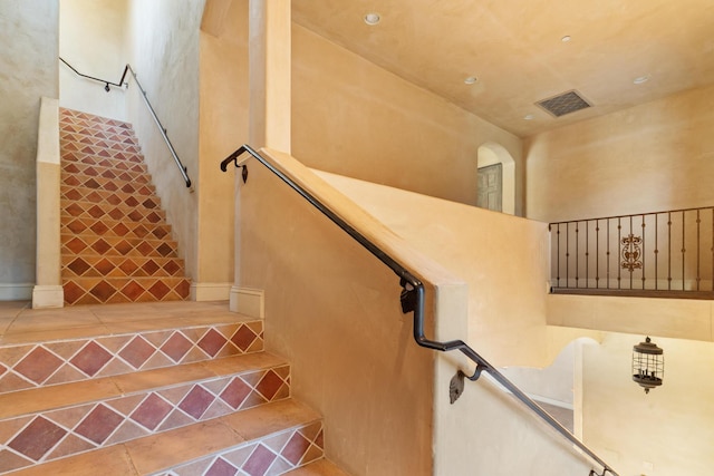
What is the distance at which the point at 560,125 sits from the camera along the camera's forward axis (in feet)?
21.1

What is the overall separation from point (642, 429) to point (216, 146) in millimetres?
6800

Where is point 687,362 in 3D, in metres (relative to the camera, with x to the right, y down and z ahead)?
(4.56, 1.72, 5.16)

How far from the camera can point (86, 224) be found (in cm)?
358

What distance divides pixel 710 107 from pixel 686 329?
3.28 m

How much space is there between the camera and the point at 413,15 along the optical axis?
390 cm

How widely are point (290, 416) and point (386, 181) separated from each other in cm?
369

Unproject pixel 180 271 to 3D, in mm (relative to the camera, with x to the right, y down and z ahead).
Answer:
(-1662, 315, 3518)

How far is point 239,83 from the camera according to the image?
3.51 meters

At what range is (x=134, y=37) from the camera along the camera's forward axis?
241 inches

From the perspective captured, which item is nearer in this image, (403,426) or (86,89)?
(403,426)

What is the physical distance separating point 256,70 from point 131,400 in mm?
1967

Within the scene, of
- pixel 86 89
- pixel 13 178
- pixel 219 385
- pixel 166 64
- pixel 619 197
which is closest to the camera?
pixel 219 385

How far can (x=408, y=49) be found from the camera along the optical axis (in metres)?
4.52

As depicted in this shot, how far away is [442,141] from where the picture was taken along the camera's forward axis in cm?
570

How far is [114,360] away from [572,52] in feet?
17.3

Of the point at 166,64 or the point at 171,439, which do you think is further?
the point at 166,64

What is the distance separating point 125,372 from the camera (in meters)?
1.72

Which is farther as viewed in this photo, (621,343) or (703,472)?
(621,343)

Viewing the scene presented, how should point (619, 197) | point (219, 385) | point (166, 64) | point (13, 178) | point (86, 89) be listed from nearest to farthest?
point (219, 385)
point (13, 178)
point (166, 64)
point (619, 197)
point (86, 89)

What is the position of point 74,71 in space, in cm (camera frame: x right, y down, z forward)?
(-509, -299, 674)

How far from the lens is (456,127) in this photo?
19.4 feet

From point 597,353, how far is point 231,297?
6.15m
